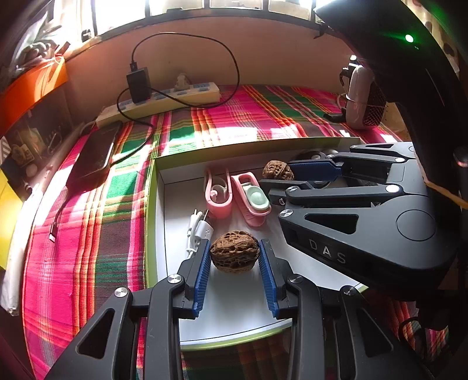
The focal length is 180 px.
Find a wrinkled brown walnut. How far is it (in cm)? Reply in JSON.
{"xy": [234, 252], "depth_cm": 10.2}
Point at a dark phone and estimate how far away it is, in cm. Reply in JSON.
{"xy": [90, 170], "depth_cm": 17.2}
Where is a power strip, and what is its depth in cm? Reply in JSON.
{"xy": [204, 93], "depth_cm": 28.8}
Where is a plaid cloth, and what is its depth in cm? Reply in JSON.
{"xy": [96, 255], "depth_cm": 12.3}
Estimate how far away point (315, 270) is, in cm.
12.0
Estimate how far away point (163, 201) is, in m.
0.155
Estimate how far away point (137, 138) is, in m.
0.237
